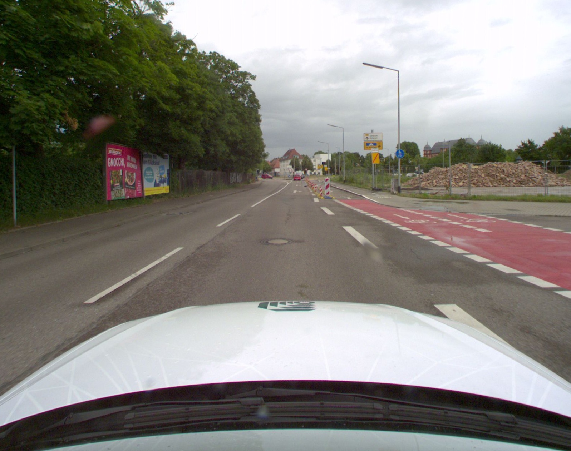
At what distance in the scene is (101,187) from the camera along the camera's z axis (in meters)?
15.1

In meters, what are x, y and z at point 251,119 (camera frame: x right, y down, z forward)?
(-4.60, -13.88, 44.51)

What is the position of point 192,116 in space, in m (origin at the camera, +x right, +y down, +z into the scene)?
(-5.09, -5.84, 18.12)

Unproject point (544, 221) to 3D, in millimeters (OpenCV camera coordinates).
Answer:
(7555, -161, 10336)

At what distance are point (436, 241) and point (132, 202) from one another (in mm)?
14333

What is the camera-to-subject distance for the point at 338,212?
514 inches

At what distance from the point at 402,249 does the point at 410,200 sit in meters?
12.8

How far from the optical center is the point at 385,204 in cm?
1679

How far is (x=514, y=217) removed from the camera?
37.5 ft

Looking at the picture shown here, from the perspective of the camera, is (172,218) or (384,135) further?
(384,135)

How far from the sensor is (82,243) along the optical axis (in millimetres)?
8242

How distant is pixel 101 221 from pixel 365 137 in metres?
23.2

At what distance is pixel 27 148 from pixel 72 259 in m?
6.24

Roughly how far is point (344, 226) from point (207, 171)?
24716 millimetres

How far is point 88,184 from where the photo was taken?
14.1 m

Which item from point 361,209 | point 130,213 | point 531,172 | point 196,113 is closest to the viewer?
point 130,213

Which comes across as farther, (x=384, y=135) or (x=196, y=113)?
(x=384, y=135)

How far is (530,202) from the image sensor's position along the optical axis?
16172mm

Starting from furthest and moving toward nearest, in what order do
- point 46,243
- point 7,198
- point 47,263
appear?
1. point 7,198
2. point 46,243
3. point 47,263

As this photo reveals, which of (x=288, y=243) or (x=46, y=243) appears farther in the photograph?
(x=46, y=243)

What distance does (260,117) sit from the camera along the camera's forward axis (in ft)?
163

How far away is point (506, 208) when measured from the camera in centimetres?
1436

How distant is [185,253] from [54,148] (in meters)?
11.2
